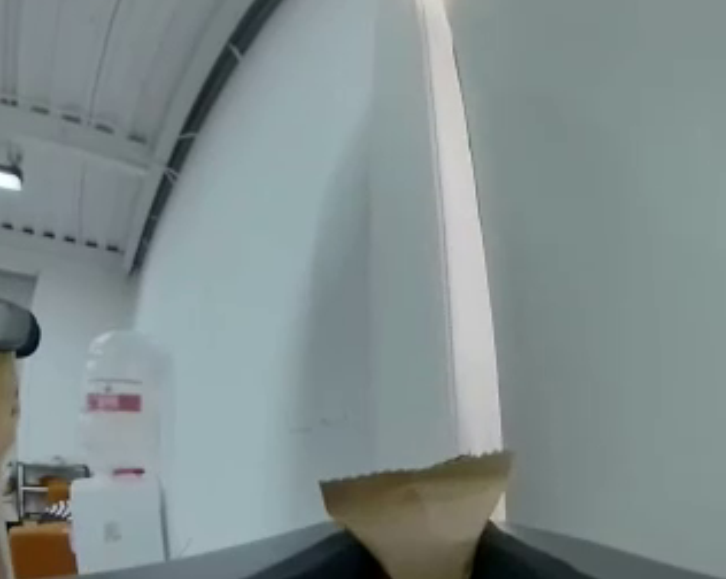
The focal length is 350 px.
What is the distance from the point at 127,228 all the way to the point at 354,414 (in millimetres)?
4066

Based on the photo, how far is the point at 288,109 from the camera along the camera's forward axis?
0.74 meters

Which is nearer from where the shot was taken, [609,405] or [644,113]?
[609,405]

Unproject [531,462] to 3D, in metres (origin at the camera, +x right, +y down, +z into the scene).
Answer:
(0.178, 0.184, 0.311)

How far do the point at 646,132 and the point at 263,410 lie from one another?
61.8 centimetres

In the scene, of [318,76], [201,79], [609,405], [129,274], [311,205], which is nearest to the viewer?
[609,405]

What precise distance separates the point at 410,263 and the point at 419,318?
0.06 meters

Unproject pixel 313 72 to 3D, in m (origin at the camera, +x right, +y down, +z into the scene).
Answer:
(-0.111, -0.451, 0.688)

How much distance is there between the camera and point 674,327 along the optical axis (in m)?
0.25

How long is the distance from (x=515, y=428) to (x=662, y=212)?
0.28 m

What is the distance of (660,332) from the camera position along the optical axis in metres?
0.26

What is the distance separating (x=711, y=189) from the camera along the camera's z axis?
0.25 metres

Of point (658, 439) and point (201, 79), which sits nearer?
point (658, 439)

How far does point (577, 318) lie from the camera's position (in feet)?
1.06

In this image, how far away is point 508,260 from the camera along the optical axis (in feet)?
1.34

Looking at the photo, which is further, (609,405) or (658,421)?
(609,405)

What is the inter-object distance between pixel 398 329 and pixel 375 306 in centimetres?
3.5

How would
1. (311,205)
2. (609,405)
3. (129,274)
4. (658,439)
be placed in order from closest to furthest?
(658,439) → (609,405) → (311,205) → (129,274)

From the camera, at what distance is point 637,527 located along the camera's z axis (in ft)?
0.69

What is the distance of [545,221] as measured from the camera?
1.262 feet

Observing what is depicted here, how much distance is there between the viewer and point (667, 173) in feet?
0.93

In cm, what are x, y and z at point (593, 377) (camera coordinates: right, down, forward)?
(23.0, 8.4, 29.1)

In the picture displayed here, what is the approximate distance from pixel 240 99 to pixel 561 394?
1.51 meters
